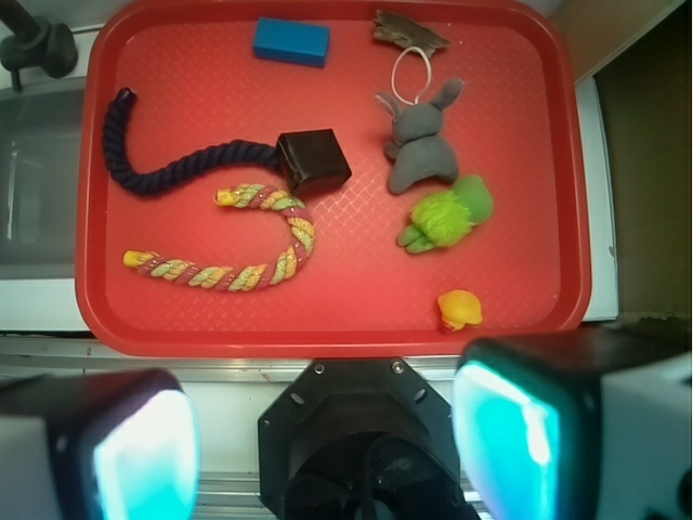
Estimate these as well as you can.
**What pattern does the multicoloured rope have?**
It has twisted, spiralling stripes of several colours.

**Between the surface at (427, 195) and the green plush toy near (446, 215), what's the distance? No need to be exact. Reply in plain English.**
Roughly 0.03 m.

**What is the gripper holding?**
The gripper isn't holding anything.

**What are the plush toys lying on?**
Tray

